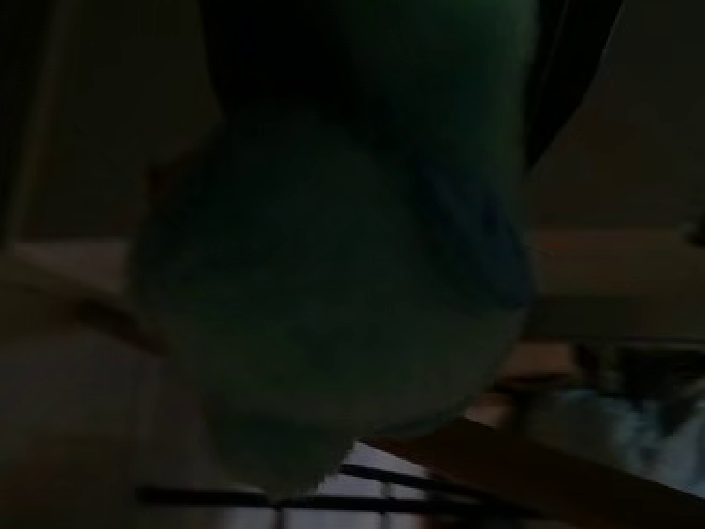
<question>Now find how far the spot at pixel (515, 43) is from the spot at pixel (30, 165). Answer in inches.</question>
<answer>It's about 29.1 inches.</answer>
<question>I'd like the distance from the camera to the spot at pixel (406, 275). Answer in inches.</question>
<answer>Roughly 2.6 inches from the viewpoint.</answer>
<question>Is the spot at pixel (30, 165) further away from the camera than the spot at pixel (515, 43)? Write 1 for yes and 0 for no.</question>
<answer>1</answer>
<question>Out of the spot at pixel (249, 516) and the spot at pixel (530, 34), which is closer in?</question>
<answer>That would be the spot at pixel (530, 34).</answer>
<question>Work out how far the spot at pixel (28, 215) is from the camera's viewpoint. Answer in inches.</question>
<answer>Around 27.9 inches.</answer>
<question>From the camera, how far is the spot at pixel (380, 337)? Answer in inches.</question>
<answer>Approximately 2.6 inches.</answer>
